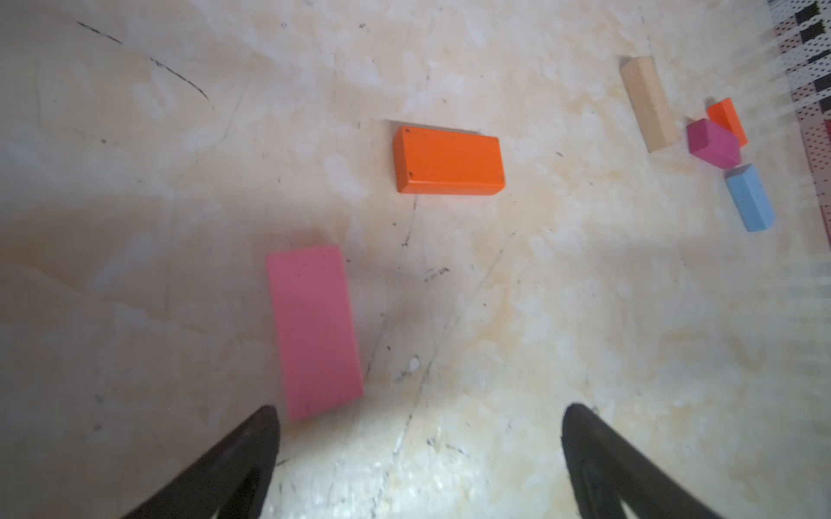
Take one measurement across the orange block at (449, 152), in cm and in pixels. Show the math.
Real size ≈ 3.1 cm
Edges: (448, 193), (450, 131)
Size in the image = √((450 − 448)² + (193 − 131)²) = 62 px
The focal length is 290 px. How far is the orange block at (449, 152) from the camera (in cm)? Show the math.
Depth = focal length × real size / size in the image = 290 × 3.1 / 62 = 14.5 cm
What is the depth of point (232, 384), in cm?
11.5
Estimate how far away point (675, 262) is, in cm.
24.7
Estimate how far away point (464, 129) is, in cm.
17.9
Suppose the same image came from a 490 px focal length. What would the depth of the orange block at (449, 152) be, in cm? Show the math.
Depth = focal length × real size / size in the image = 490 × 3.1 / 62 = 24.5 cm
